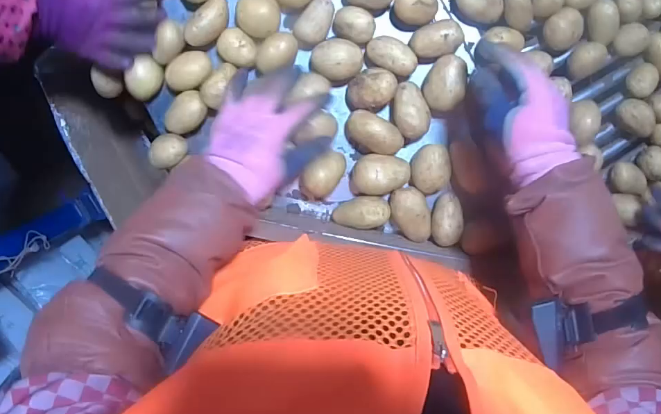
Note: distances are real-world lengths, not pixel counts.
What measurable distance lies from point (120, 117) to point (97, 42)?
324mm

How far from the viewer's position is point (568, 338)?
1.037 ft

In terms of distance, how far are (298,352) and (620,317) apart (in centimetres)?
27.4

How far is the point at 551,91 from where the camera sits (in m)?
0.347

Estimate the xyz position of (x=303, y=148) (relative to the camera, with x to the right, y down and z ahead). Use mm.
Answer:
(-31, -67, 486)

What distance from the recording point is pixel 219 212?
1.322 feet

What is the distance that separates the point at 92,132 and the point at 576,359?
2.578ft

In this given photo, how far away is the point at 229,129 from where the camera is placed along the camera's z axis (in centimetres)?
45.1

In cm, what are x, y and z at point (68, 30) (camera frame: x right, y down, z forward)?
(-32.2, -20.8, 41.6)

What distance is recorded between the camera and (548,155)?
345 mm

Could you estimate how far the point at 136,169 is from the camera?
772 millimetres

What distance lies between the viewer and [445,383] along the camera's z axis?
208 millimetres

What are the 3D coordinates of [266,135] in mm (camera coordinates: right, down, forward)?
(-69, -76, 451)

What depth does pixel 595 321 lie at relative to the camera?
304 millimetres

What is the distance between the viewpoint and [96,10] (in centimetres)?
41.6
